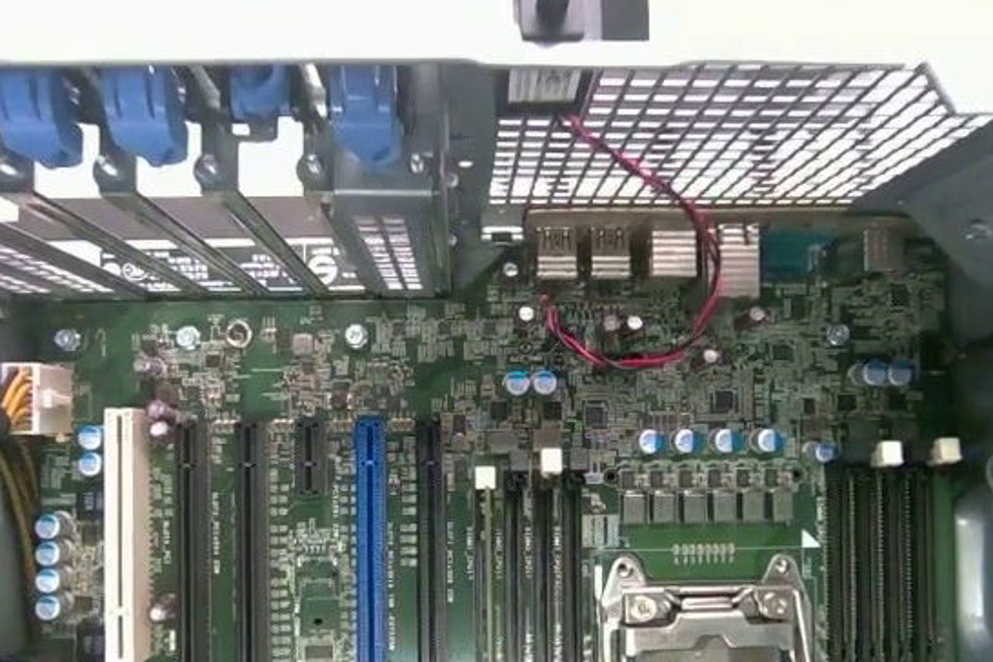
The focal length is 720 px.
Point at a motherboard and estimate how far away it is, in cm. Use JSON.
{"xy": [320, 506], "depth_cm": 25.1}
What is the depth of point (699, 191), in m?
0.205
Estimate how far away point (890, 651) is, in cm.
25.0
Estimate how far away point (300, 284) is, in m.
0.232
